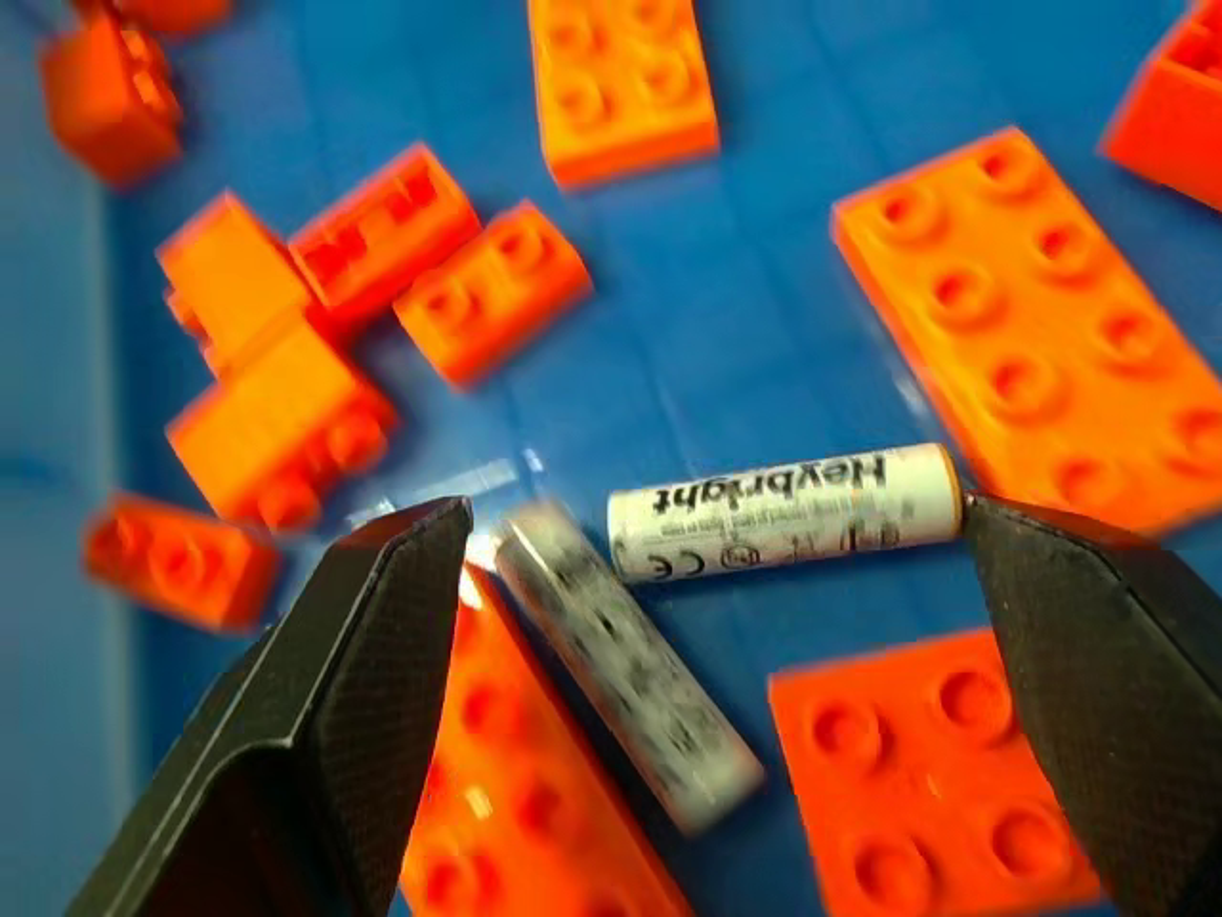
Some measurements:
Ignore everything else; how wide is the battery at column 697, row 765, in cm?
1.3 centimetres
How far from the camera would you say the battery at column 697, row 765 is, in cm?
9.9 centimetres
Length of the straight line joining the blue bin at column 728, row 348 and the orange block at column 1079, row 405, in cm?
5.2 centimetres
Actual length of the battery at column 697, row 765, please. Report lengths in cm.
5.1 centimetres
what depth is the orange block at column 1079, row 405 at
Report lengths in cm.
10.3 centimetres
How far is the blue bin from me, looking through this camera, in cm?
12.8 centimetres
